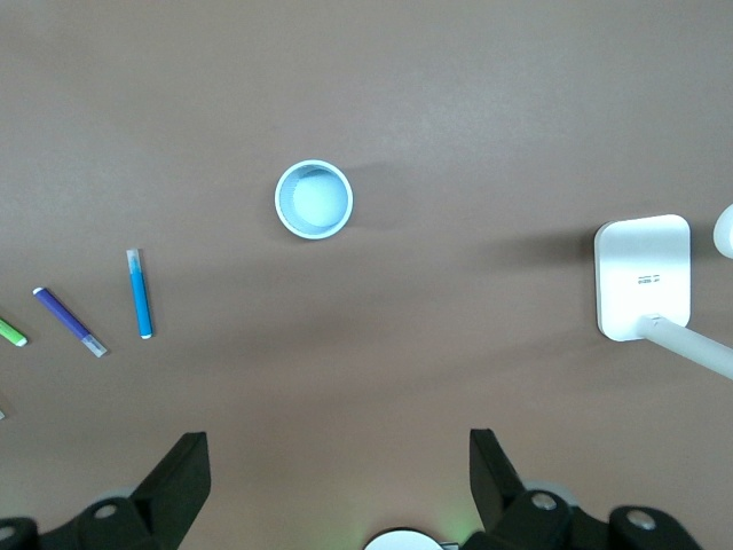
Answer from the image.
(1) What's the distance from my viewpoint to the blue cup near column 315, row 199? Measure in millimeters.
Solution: 595
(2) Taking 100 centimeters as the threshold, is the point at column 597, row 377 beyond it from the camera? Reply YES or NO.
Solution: NO
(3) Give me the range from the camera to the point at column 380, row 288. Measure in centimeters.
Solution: 62.8
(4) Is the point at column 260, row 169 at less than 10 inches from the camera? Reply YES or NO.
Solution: NO
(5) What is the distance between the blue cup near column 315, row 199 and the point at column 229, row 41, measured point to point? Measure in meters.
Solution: 0.229
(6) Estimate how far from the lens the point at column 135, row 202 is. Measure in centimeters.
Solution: 61.4
